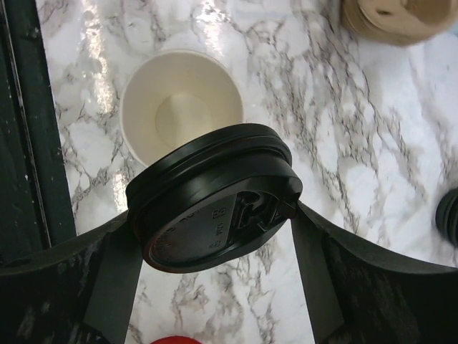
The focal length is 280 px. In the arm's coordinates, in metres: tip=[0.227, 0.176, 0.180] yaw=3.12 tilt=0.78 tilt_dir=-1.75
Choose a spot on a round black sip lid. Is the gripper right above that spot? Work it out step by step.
Round black sip lid: pixel (205, 206)
Where the gripper would land: (219, 210)
Gap right in the picture ≈ -0.010 m
Gap up in the picture ≈ 0.012 m
Picture right, in the arm's axes = (cos(yaw), sin(yaw)) = (cos(3.12), sin(3.12)) = (-1.000, 0.022)
Picture up, in the arm's axes = (-sin(yaw), cos(yaw)) = (-0.022, -1.000)
Move = gap right · picture right + gap up · picture up = -0.010 · (-1.000, 0.022) + 0.012 · (-0.022, -1.000) = (0.010, -0.012) m
Goal = tip + move = (0.227, 0.176) + (0.010, -0.012) = (0.237, 0.164) m
Length of the move = √(0.010² + (-0.012)²) = 0.016 m
Lined up (within 0.02 m)? 0.016 < 0.02, so yes
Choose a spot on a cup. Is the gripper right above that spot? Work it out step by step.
Cup: pixel (182, 96)
Where the gripper would land: (219, 210)
Gap right in the picture ≈ -0.021 m
Gap up in the picture ≈ 0.086 m
Picture right, in the arm's axes = (cos(yaw), sin(yaw)) = (cos(3.12), sin(3.12)) = (-1.000, 0.022)
Picture up, in the arm's axes = (-sin(yaw), cos(yaw)) = (-0.022, -1.000)
Move = gap right · picture right + gap up · picture up = -0.021 · (-1.000, 0.022) + 0.086 · (-0.022, -1.000) = (0.019, -0.086) m
Goal = tip + move = (0.227, 0.176) + (0.019, -0.086) = (0.246, 0.090) m
Length of the move = √(0.019² + (-0.086)²) = 0.088 m
Lined up (within 0.02 m)? 0.088 ≥ 0.02, so no
